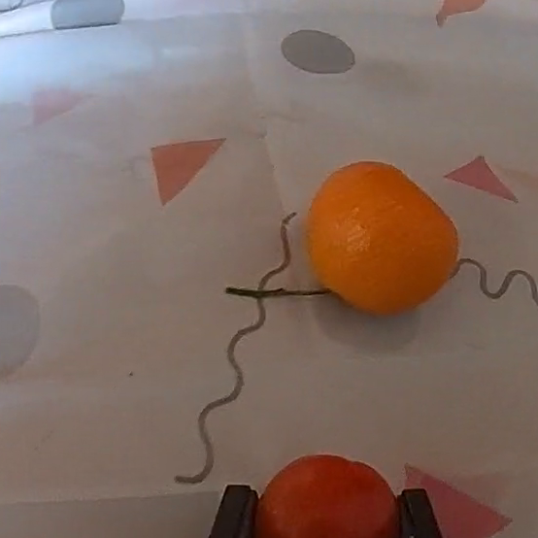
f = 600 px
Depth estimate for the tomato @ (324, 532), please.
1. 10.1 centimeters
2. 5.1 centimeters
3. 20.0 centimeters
1.
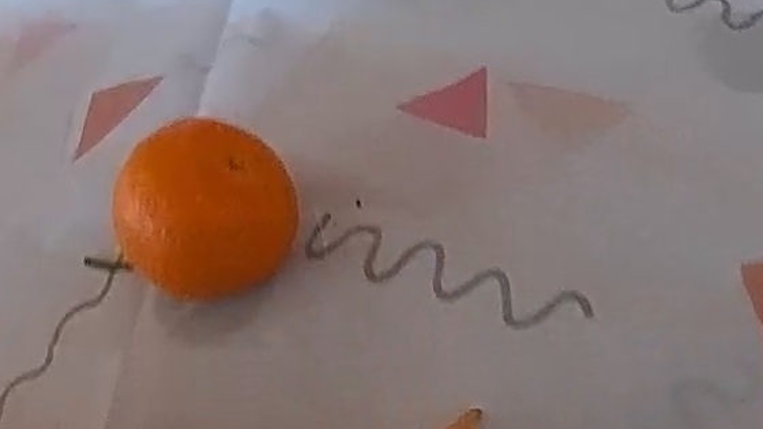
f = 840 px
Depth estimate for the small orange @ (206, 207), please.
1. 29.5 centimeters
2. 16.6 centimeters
2.
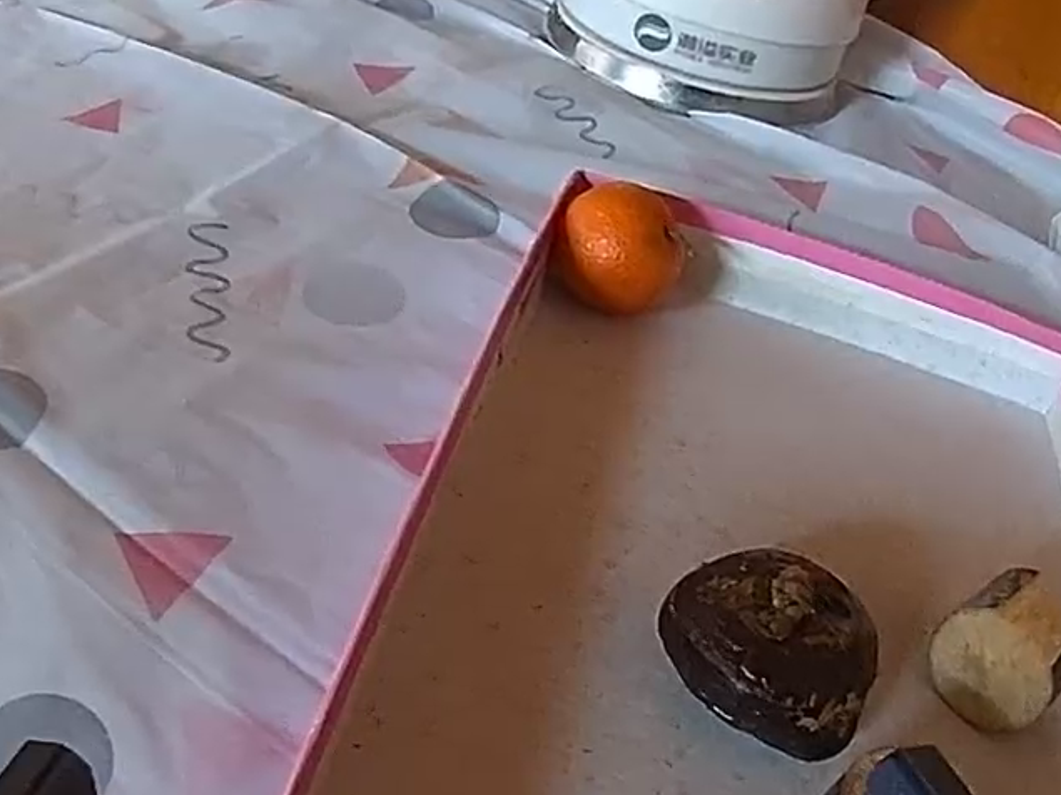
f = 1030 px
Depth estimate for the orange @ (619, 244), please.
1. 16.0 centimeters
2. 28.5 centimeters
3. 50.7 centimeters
2.
